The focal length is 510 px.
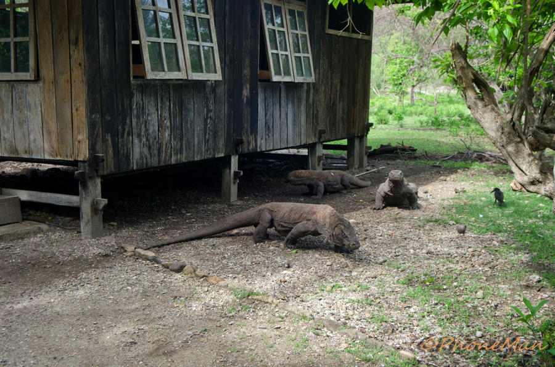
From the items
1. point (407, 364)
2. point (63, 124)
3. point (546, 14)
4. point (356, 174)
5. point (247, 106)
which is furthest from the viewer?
point (356, 174)

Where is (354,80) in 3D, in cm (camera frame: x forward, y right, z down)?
(1323, 199, -265)

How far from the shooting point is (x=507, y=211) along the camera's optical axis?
8703 mm

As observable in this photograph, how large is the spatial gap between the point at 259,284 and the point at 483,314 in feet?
7.16

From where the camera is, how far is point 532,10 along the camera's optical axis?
4.71m

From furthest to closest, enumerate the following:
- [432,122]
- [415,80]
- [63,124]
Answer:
[415,80]
[432,122]
[63,124]

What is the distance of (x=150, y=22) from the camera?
7.19m

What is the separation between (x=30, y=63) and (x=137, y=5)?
1.57m

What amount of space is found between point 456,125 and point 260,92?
54.2ft

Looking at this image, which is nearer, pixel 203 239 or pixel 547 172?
pixel 547 172

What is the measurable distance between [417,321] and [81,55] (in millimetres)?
4917

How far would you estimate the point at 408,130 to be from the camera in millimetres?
23031

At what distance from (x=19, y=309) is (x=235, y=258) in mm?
2432

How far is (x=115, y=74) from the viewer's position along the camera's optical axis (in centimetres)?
681

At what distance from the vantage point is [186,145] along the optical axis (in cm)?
820

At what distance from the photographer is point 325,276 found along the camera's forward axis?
567 cm

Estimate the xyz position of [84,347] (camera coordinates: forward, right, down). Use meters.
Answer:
(3.96, -1.49, 1.27)

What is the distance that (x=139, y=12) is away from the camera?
6945 mm

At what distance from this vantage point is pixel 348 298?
5008mm

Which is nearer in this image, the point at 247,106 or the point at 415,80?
the point at 247,106

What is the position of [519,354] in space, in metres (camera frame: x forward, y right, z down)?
(4.04, 1.90, 1.35)

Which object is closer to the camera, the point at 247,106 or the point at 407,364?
the point at 407,364

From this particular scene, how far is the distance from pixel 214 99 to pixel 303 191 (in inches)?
129
